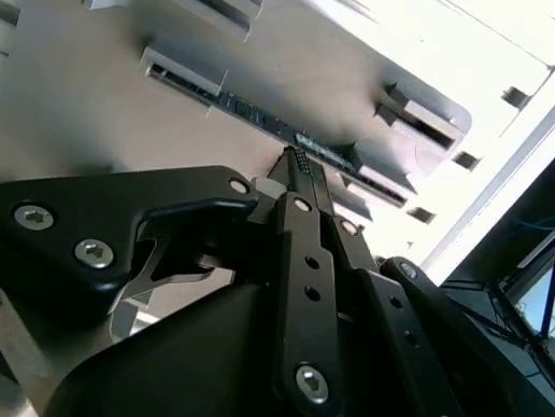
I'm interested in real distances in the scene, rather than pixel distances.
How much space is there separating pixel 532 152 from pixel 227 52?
0.572 ft

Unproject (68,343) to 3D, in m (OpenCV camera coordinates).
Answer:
(-0.036, 0.023, 0.071)

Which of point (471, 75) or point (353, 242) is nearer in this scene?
point (353, 242)

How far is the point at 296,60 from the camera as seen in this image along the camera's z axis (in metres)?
0.202

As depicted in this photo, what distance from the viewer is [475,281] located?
1245mm

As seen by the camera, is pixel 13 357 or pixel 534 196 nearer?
pixel 13 357

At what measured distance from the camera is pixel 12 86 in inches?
8.00

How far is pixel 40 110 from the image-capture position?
0.687 ft

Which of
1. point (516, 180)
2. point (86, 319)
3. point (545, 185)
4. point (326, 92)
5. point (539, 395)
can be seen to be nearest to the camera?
point (86, 319)

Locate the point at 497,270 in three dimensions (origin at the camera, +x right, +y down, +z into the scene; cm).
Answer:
(65.0, 18.4, 127.3)

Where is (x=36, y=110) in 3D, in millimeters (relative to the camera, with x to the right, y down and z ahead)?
(-122, -49, 209)

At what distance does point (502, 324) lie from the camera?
116.6cm

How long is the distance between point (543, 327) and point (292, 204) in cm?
116.0

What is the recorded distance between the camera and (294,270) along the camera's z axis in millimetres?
91

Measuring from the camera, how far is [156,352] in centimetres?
6.6

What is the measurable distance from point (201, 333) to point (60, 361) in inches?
0.90

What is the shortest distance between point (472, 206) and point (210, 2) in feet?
0.605

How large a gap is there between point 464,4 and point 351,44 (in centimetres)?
5.5

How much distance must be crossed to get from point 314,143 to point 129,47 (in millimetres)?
99

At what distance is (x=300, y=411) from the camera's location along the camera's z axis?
0.061 metres

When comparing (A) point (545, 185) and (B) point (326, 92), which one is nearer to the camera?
(B) point (326, 92)

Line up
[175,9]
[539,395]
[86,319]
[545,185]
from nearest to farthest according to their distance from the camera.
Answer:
[86,319]
[539,395]
[175,9]
[545,185]

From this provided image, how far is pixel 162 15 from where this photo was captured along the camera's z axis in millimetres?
189
